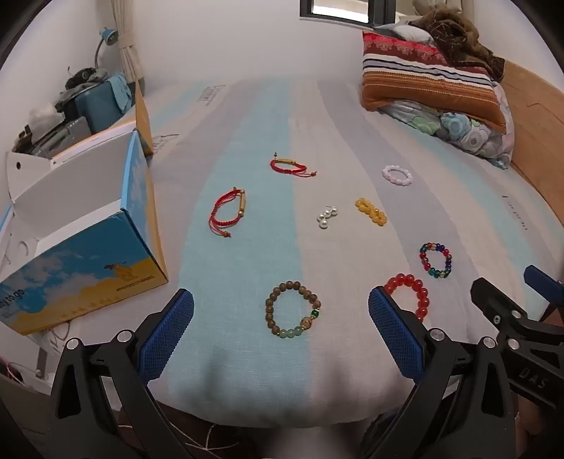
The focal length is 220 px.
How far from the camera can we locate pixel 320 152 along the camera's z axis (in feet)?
1.476

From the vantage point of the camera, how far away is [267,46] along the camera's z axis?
0.860 m

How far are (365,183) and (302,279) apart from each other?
0.757 feet

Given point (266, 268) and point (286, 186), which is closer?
point (266, 268)

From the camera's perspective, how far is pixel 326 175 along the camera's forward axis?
0.378 m

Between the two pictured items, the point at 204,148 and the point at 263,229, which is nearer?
the point at 263,229

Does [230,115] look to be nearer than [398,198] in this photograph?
No

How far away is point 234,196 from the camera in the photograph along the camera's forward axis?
0.327 meters

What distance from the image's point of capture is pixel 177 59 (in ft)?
2.813

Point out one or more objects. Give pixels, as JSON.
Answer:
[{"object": "brown wooden bracelet", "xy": [293, 309]}, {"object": "red cord bracelet", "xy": [227, 211]}, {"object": "pale pink bracelet", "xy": [397, 175]}]

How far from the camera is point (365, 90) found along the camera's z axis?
0.731m

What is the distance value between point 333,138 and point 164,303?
52.3 centimetres

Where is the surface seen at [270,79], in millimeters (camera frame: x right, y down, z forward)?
(-55, -849, 988)

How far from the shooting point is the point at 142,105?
34.4 centimetres

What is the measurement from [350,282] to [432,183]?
0.350 meters

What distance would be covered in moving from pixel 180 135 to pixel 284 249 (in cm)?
51.0

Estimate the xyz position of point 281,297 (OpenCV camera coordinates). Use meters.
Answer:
(0.002, 0.070, 0.225)

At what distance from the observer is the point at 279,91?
0.854 meters
